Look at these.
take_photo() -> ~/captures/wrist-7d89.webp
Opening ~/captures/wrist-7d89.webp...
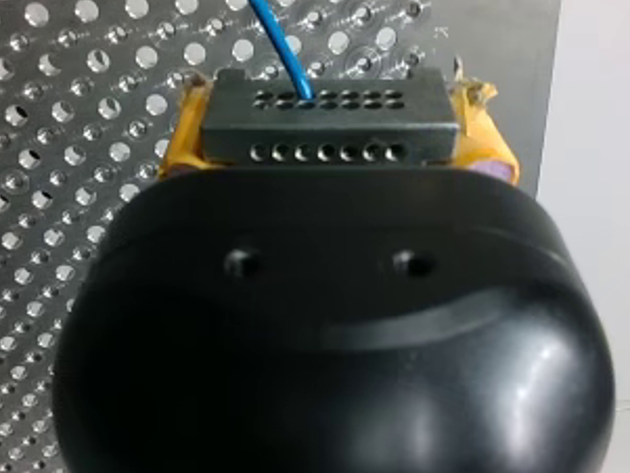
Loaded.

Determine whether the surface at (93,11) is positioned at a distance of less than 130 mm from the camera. no
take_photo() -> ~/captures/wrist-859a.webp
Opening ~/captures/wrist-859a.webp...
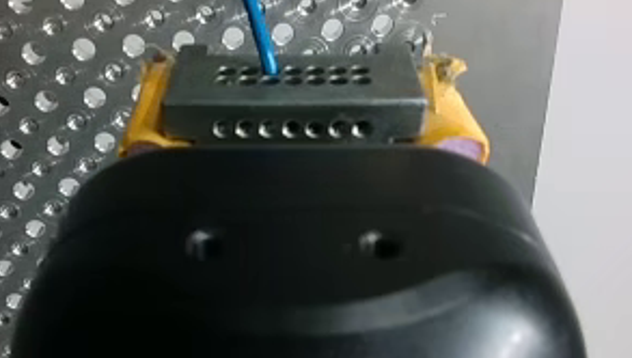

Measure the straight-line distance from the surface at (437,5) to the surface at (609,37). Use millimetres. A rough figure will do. The distance from the surface at (437,5) to the surface at (609,37) is 306 mm.
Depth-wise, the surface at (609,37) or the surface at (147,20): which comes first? Comparing the surface at (609,37) with the surface at (147,20), the nearer to the camera is the surface at (147,20).
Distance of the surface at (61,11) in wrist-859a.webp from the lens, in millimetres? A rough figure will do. Measured from the camera, the surface at (61,11) in wrist-859a.webp is 247 mm away.
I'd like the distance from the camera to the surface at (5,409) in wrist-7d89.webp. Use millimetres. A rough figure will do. In camera coordinates, the surface at (5,409) in wrist-7d89.webp has a depth of 317 mm.
